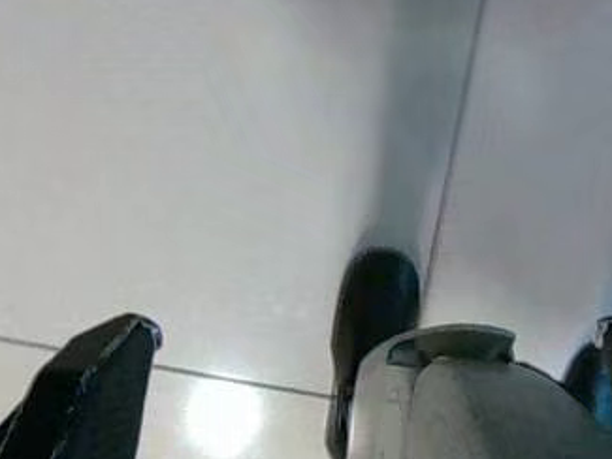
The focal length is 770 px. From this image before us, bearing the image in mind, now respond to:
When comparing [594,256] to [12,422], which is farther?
[594,256]

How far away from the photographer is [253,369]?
2.190ft

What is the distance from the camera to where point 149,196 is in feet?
2.158

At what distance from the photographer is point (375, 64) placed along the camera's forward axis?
2.140 ft

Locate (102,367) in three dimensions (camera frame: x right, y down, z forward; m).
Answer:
(-0.024, 0.017, 0.092)

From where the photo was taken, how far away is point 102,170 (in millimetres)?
658

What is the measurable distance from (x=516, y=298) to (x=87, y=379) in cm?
61.9

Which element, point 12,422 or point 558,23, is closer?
point 12,422

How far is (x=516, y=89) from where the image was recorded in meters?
0.653

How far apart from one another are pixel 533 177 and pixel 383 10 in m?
0.194

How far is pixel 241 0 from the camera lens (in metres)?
0.647

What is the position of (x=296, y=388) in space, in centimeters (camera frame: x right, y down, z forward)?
(-0.8, 14.1, 67.1)

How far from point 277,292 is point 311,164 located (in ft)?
0.375

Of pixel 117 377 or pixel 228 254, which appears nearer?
pixel 117 377

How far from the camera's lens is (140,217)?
659 millimetres

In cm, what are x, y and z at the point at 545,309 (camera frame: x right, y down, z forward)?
(21.2, 7.1, 66.8)

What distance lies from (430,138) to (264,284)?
0.192 metres

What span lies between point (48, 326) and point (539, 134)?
1.500 ft

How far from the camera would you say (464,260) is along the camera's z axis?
66.3 cm

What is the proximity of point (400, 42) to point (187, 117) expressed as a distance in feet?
0.629

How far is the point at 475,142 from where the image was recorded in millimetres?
657
